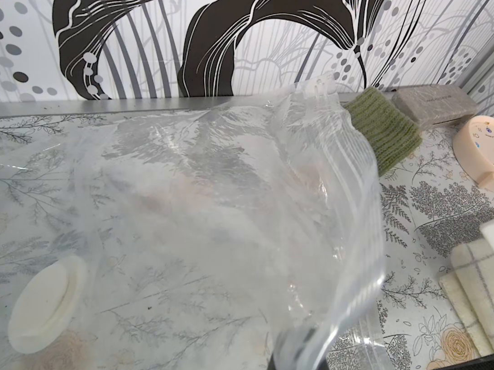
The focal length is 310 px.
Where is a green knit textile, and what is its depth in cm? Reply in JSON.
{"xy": [382, 124], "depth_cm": 41.1}
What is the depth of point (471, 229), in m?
0.419
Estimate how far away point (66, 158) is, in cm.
31.4
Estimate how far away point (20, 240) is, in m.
0.263
